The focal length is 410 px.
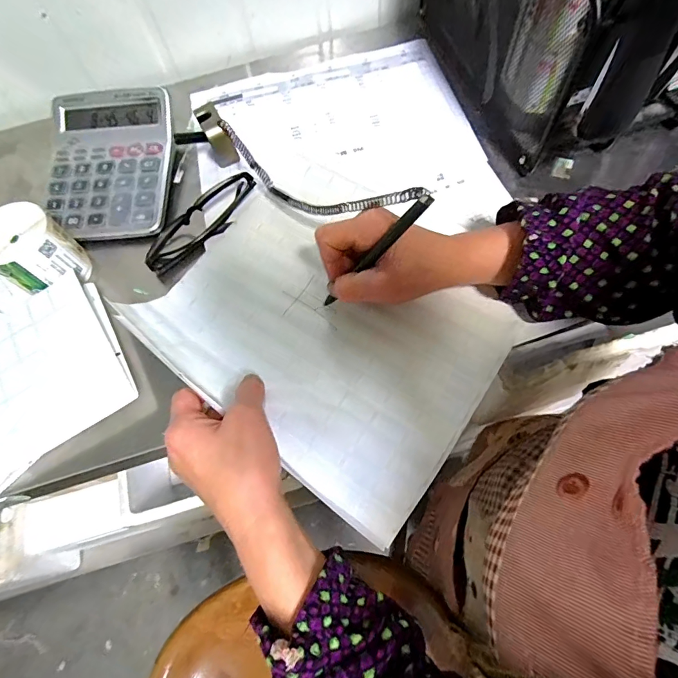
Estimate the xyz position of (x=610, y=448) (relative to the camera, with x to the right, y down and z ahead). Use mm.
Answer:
(150, 61, 229)

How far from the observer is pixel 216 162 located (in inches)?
17.73

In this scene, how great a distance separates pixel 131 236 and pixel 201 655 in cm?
47.4

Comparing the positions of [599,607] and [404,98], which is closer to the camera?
[599,607]

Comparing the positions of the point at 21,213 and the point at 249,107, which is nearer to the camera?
the point at 21,213

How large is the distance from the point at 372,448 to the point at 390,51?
46.5 centimetres

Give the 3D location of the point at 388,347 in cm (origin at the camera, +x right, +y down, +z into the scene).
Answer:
(4.1, 0.7, 34.7)

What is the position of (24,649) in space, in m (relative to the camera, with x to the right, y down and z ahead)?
(-0.835, 0.825, 1.102)

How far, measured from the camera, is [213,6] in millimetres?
469

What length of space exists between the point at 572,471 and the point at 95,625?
1352mm

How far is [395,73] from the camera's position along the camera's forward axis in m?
0.485

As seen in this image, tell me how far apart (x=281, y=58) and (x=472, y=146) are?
284mm

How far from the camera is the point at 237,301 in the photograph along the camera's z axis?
1.238ft

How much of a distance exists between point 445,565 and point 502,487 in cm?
13.6

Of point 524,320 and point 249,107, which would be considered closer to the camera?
point 524,320

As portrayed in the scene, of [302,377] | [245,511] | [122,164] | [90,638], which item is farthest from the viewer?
[90,638]

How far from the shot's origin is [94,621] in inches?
43.81

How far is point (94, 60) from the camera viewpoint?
473mm

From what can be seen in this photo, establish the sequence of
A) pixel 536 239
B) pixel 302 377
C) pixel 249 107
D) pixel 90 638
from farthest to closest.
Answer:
pixel 90 638
pixel 249 107
pixel 302 377
pixel 536 239

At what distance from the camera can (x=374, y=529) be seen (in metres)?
0.295

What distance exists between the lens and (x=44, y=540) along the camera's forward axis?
95.4cm

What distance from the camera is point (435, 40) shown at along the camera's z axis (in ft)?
1.591

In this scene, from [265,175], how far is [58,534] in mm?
1028
